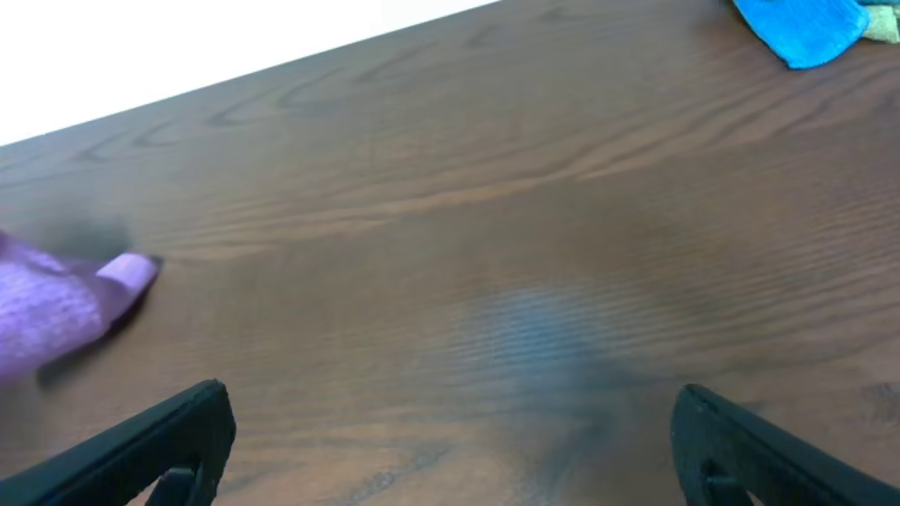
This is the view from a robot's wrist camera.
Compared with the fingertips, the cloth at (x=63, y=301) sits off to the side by 271 millimeters left.
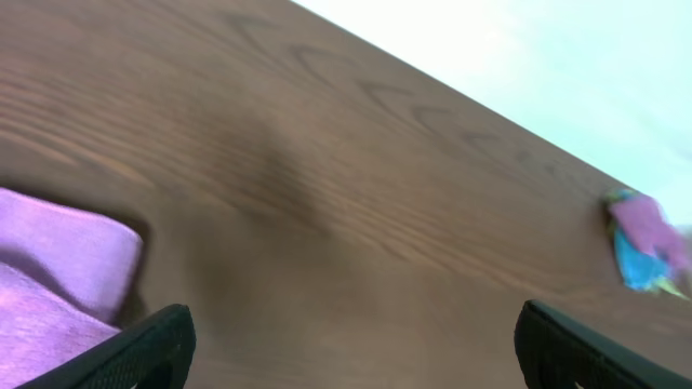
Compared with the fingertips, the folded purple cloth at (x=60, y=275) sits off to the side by 177 millimeters left.
